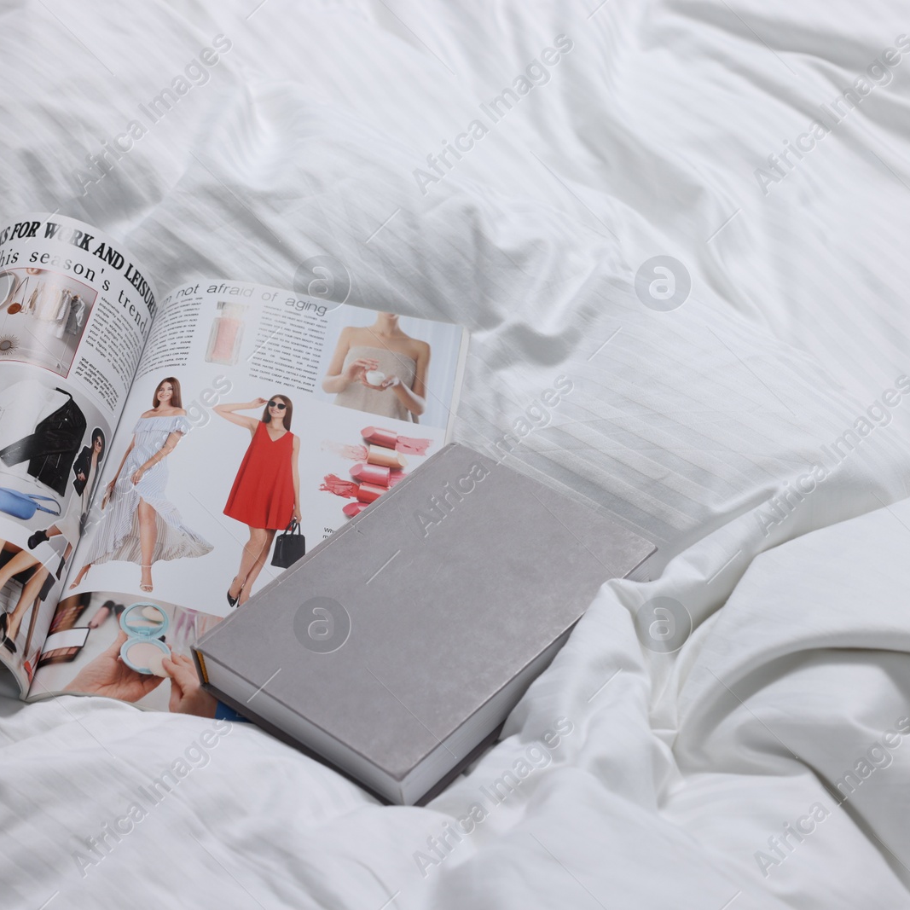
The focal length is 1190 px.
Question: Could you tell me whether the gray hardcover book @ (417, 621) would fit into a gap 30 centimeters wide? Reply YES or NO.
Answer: YES

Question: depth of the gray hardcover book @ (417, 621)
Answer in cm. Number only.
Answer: 60.9

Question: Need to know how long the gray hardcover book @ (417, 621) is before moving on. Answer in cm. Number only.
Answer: 20.7

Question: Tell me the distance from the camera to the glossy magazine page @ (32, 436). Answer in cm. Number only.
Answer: 65.2

